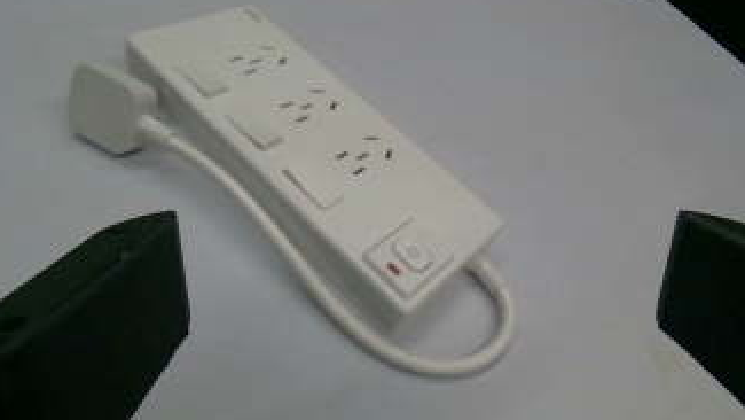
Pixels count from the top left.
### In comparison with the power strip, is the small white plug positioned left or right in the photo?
left

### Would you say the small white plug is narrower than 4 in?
yes

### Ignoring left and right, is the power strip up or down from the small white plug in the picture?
down

